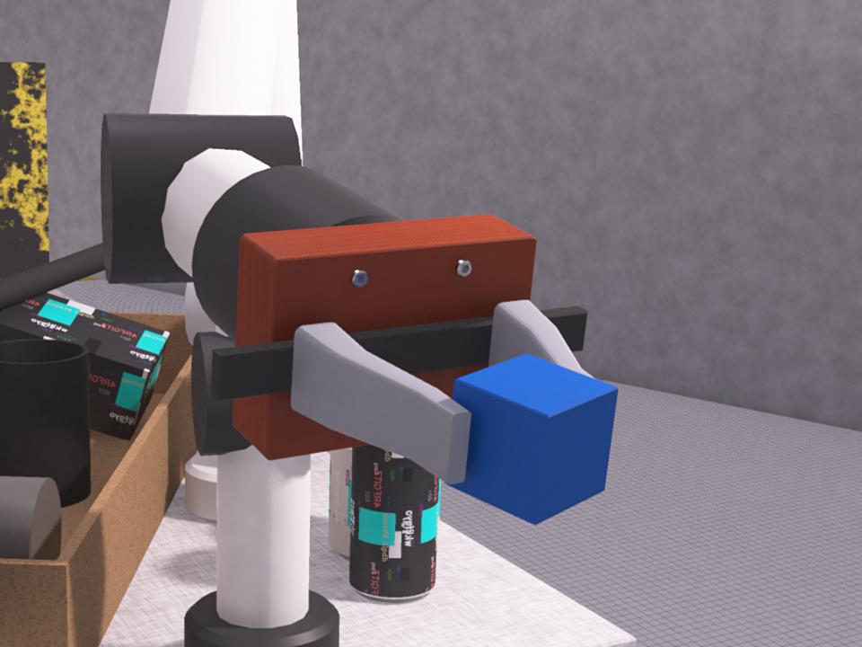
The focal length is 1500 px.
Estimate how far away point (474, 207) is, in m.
4.542
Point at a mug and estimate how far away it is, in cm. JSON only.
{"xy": [47, 414], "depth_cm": 101.8}
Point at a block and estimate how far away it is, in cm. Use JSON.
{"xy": [535, 436], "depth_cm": 36.1}
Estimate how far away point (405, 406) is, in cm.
38.1
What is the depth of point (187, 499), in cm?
103.9
